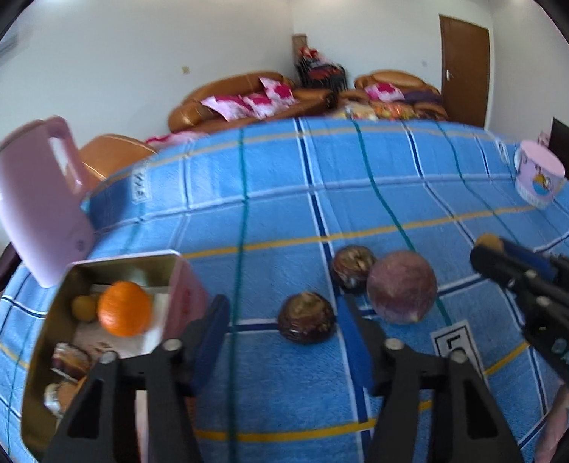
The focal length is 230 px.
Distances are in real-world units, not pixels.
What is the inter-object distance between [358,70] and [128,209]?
410.8 centimetres

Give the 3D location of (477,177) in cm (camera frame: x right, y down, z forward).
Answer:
(30.2, -8.9, 26.2)

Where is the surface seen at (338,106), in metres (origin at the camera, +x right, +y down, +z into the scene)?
(0.726, -1.676, 2.725)

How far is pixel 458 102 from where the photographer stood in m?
2.512

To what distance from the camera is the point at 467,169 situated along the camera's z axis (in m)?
0.264

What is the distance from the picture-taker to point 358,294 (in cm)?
16.1

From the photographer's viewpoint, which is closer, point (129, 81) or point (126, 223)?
point (126, 223)

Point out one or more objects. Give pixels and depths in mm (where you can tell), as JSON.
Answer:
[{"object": "pink kettle", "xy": [36, 201]}, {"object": "open pink tin", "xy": [187, 296], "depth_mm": 138}]

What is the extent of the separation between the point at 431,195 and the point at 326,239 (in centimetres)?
15.5

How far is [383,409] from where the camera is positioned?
43 mm

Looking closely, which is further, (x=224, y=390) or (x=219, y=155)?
(x=219, y=155)

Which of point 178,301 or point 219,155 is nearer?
point 178,301

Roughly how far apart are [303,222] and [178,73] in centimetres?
257.8

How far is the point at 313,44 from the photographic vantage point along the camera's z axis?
3.086 meters

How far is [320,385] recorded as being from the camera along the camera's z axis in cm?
11.5

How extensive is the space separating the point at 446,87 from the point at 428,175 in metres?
3.974

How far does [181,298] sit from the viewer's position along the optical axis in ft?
0.428

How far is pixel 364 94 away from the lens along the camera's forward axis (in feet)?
8.686
